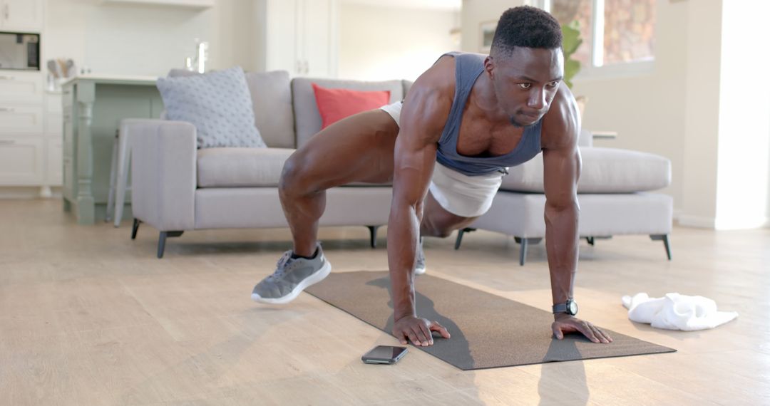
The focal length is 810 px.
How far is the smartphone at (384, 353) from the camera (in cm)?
179.5
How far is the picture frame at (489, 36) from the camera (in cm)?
780.5
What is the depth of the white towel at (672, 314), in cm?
224.8
